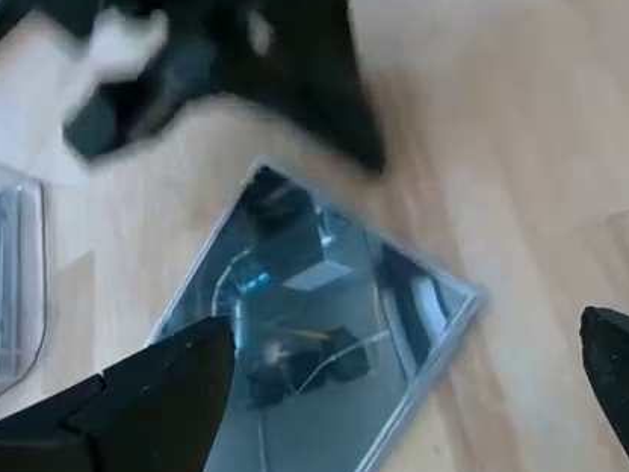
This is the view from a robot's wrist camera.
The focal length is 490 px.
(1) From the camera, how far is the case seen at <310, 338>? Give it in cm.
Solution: Around 19.9 centimetres.
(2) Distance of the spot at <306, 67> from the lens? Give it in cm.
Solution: Around 18.1 centimetres.
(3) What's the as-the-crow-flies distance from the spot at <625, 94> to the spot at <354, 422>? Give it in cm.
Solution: Around 14.7 centimetres.
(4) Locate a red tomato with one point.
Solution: I can't spot any red tomato.
